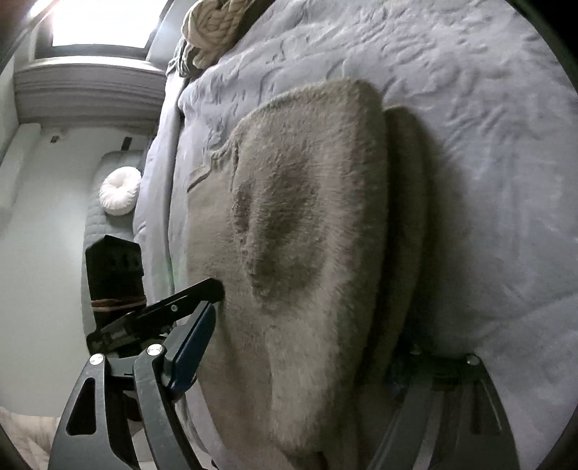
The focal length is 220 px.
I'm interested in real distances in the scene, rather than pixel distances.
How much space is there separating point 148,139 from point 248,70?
2.289m

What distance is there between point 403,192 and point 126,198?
63.85 inches

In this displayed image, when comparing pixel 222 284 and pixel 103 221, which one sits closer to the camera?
pixel 222 284

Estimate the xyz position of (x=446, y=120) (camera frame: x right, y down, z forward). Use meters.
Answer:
(0.063, -0.049, 0.059)

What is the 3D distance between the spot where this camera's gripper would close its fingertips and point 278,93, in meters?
0.159

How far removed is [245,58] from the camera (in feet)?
0.613

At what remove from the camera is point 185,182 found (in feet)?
1.250

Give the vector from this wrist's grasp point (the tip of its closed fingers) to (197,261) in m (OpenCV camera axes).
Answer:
(-0.077, -0.022, 0.055)

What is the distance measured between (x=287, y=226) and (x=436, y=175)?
6.7cm

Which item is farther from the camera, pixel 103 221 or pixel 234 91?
pixel 103 221

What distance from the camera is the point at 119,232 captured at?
1.251 meters

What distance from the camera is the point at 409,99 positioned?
0.071m

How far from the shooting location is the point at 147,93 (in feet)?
4.283

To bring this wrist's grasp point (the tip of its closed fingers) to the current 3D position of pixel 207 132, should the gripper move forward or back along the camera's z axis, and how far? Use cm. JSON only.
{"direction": "forward", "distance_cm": 14.5}

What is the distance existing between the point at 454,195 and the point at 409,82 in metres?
0.057

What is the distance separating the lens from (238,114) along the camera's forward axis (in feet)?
0.662

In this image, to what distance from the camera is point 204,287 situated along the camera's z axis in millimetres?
155

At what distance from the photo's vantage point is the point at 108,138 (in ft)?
4.889

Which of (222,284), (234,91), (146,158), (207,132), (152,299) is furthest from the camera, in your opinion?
(146,158)

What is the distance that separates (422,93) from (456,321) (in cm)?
9.4

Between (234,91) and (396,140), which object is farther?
(234,91)

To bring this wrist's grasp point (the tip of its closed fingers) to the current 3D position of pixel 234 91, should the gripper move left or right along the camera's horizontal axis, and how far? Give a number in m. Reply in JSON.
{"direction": "left", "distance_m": 0.059}

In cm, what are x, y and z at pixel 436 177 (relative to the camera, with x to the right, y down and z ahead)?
(5.7, -2.6, 6.6)

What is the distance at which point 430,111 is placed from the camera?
64mm

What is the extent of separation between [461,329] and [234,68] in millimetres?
313

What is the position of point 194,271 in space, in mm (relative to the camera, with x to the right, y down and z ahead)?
(-81, 24, 187)

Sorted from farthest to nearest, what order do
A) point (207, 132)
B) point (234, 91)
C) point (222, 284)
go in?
1. point (207, 132)
2. point (234, 91)
3. point (222, 284)
